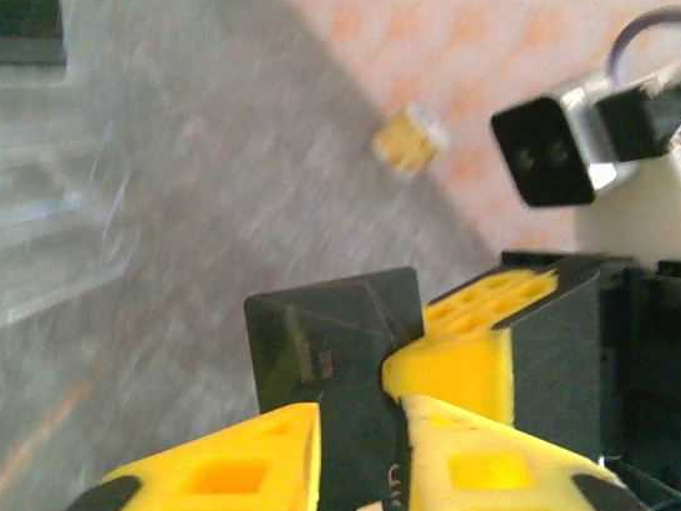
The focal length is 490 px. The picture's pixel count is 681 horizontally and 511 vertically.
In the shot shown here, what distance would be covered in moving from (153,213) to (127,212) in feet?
0.06

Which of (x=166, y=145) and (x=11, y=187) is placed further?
(x=166, y=145)

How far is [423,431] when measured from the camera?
0.250ft

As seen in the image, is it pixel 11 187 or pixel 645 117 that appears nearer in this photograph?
pixel 645 117

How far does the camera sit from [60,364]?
0.22 metres

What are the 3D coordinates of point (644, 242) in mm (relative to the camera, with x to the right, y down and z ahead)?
(105, -4, 164)

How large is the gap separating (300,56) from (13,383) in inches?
20.01

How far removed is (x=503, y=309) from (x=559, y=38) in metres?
0.56

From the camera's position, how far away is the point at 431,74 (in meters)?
0.67

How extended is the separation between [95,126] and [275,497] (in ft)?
1.04

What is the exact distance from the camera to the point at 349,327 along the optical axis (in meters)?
0.14

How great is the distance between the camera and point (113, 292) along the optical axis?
0.26 metres

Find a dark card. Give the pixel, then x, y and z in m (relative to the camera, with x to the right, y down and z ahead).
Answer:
(330, 334), at (-0.003, 0.022, 0.140)

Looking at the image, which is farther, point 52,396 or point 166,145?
point 166,145

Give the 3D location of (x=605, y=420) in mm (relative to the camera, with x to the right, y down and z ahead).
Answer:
(84, 52, 153)

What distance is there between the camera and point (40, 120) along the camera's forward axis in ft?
0.96

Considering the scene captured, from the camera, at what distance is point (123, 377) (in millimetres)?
239

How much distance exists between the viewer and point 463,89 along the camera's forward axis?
658mm
